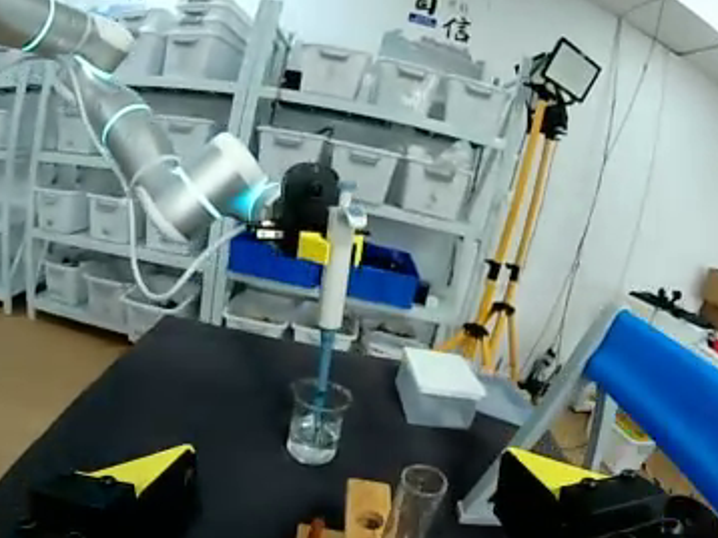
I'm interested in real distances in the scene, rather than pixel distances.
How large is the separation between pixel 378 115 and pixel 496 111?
52.8 cm

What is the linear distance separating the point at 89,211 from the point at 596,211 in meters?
3.011

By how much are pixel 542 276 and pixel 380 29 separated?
5.751ft

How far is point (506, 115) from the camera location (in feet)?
5.924

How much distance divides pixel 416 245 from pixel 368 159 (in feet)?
2.702

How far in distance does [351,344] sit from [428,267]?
0.727 metres

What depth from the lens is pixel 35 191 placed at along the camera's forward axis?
1.764m

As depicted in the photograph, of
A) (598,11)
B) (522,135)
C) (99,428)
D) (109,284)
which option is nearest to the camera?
(99,428)

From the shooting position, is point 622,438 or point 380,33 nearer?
point 622,438

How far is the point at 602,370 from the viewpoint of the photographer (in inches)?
12.53

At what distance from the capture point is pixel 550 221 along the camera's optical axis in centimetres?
238.3

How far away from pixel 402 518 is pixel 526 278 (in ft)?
8.252

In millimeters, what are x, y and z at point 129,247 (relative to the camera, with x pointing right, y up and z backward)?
(-1122, 122, -1862)

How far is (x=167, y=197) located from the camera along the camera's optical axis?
0.549 meters

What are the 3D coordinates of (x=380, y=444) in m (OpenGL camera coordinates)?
(0.028, -0.224, -0.510)

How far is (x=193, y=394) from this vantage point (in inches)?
20.41

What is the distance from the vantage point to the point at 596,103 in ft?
7.290

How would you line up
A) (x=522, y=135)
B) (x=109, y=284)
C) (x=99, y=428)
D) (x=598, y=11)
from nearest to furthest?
(x=99, y=428) < (x=522, y=135) < (x=109, y=284) < (x=598, y=11)

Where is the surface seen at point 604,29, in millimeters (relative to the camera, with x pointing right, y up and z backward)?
(1600, 1609, -2108)

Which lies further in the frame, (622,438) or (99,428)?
(622,438)

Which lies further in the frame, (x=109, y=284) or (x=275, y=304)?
(x=275, y=304)

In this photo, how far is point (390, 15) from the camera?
6.921 ft

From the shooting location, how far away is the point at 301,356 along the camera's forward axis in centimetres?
71.0
